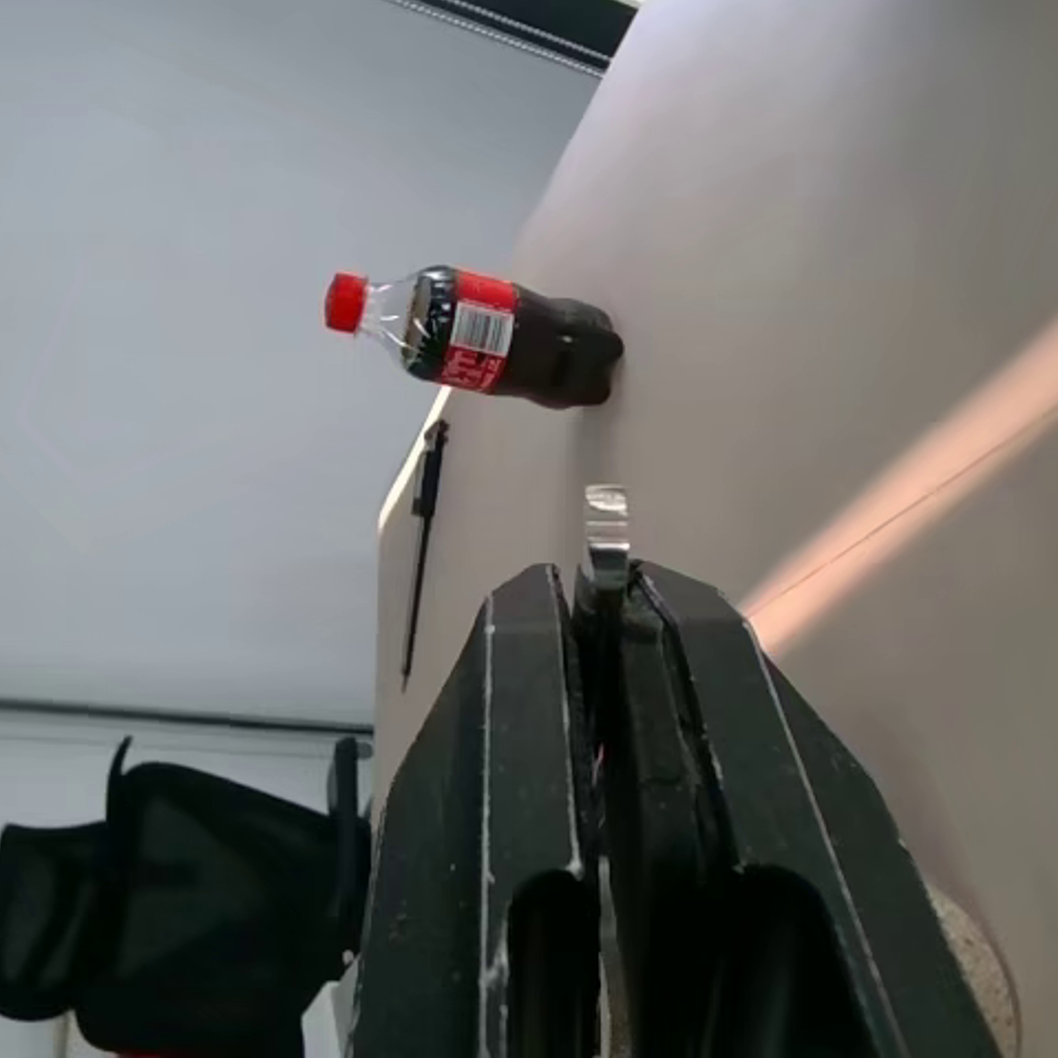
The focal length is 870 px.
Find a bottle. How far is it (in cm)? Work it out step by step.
Position in the image: (456, 328)
Opposite edges: (327, 296), (612, 367)
Size in the image = √((612 − 327)² + (367 − 296)²) = 294 px
Physical size ≈ 14.5 cm
Distance = focal length × physical size ÷ size in the image = 870 × 14.5 ÷ 294 = 42.9 cm
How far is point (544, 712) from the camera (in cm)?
6.4
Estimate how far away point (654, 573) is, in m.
0.084
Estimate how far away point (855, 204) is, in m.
0.287
